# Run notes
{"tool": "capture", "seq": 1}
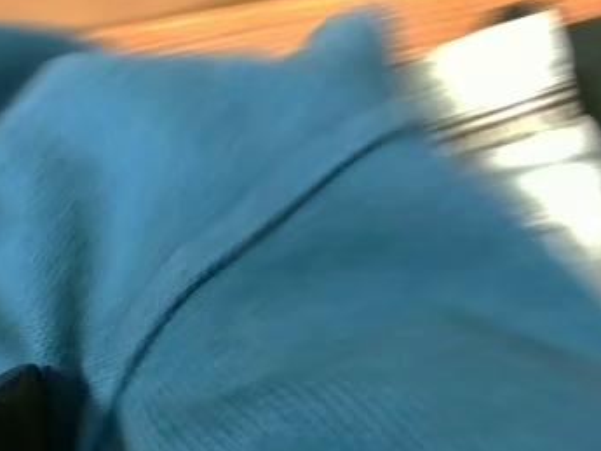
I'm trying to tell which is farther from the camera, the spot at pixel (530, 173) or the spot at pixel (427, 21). Farther: the spot at pixel (427, 21)
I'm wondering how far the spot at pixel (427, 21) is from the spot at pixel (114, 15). approx 179 millimetres
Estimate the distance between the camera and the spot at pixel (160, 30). 326 millimetres or so.
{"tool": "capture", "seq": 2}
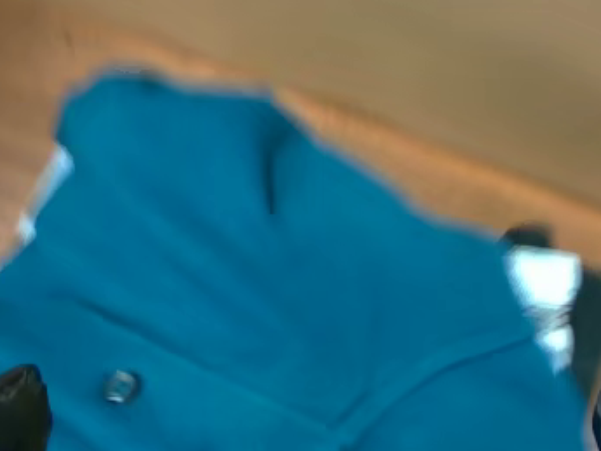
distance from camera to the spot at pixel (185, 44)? Maybe 391 millimetres.
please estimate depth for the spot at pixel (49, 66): Somewhere near 393 millimetres.
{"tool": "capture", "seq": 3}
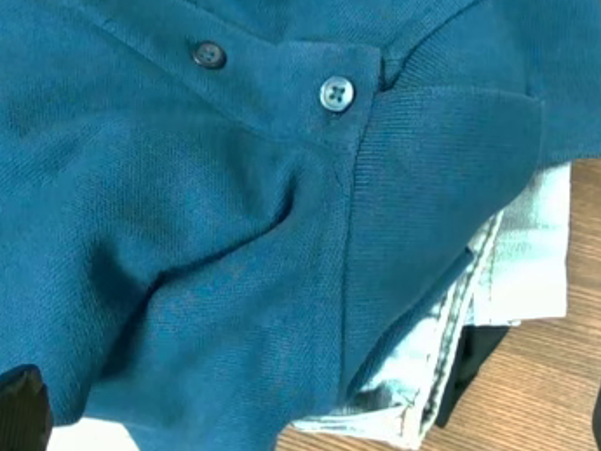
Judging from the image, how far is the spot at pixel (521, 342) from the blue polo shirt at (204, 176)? 181 millimetres or so.
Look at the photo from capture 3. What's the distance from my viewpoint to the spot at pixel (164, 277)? It's about 176 millimetres away.
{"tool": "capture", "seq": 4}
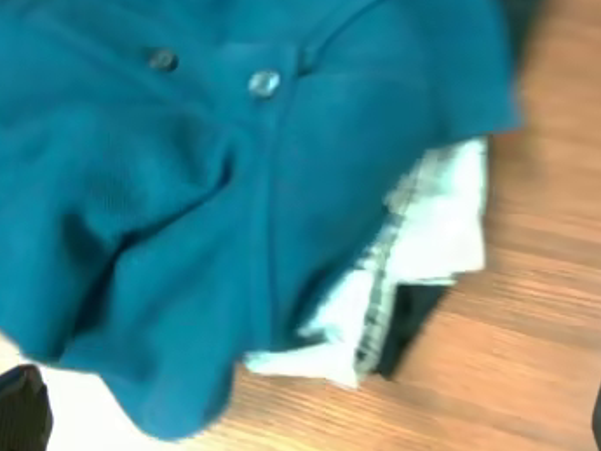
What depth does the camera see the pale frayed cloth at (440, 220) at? 244 millimetres, roughly.
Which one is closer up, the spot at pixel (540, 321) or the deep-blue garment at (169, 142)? Should be the deep-blue garment at (169, 142).
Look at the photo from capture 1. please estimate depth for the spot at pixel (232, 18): Roughly 312 millimetres from the viewpoint.
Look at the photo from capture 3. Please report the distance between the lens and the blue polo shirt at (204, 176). Somewhere near 171 millimetres.
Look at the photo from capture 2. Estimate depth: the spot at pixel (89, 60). Looks like 398 millimetres.
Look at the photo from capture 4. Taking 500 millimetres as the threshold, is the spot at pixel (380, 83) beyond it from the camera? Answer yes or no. no
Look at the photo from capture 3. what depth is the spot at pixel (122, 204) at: 165 millimetres or so.
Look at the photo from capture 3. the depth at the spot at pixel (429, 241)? Depth: 168 millimetres.
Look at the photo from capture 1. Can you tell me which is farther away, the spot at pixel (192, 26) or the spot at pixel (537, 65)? Probably the spot at pixel (192, 26).
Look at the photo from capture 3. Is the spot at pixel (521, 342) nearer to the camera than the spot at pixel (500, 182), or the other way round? the spot at pixel (500, 182)
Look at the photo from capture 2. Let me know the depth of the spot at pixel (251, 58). Its depth is about 376 millimetres.
